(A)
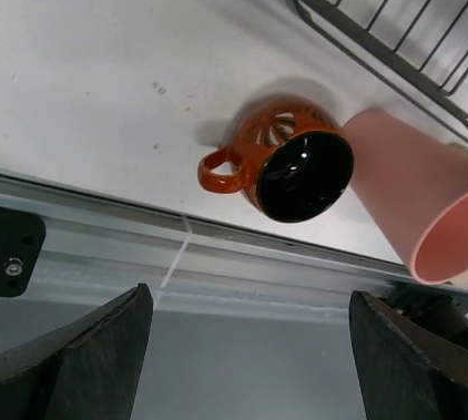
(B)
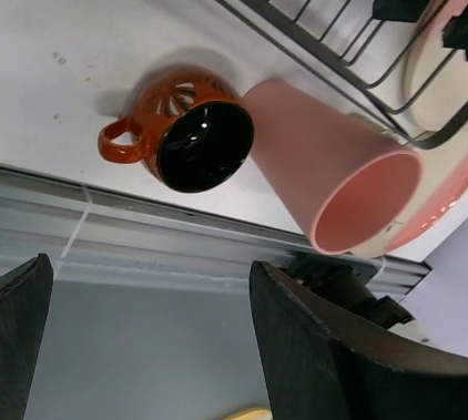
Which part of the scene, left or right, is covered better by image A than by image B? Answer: left
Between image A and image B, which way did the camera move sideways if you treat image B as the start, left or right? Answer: left
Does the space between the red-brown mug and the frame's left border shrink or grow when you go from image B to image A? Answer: grow
